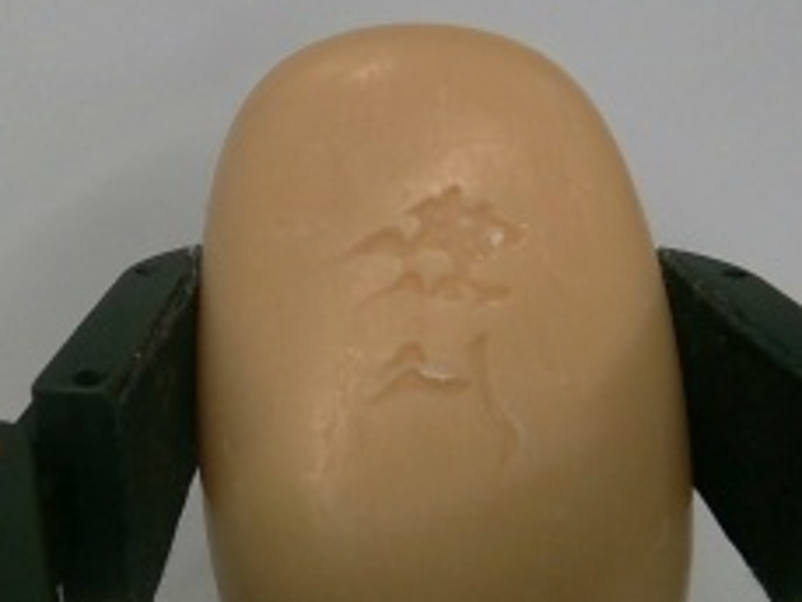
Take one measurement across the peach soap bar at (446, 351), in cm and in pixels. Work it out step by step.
True size ≈ 5.3 cm
Edge pixels: (201, 351), (674, 351)
Size in pixels = 674 - 201 = 473 px
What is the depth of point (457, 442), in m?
0.074
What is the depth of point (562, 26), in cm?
22.5
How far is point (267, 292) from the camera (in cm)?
8.2
